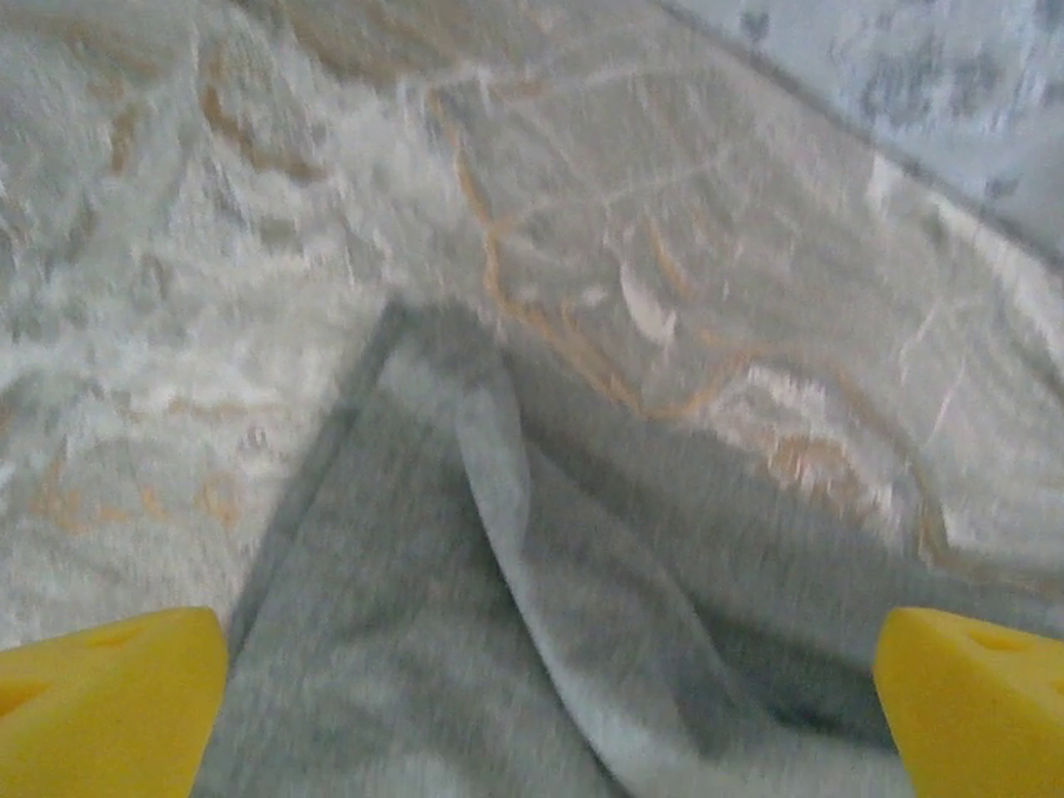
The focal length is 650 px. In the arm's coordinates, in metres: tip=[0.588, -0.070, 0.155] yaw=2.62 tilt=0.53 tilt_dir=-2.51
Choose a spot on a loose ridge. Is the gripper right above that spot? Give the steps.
Loose ridge: at (501, 501)
Spot straight below the gripper: (459, 517)
Error right in the picture ≈ 0.012 m
Error up in the picture ≈ 0.007 m
Picture right, in the arm's axes = (cos(yaw), sin(yaw)) = (cos(2.62), sin(2.62)) = (-0.867, 0.498)
Picture up, in the arm's axes = (-sin(yaw), cos(yaw)) = (-0.498, -0.867)
Move = error right × picture right + error up × picture up = 0.012 × (-0.867, 0.498) + 0.007 × (-0.498, -0.867) = (-0.014, 0.000) m
Goal = tip + move = (0.588, -0.070) + (-0.014, 0.000) = (0.574, -0.070) m
Length of the move = √((-0.014)² + 0.000²) = 0.014 m
Lined up (within 0.02 m)? 0.014 < 0.02, so yes
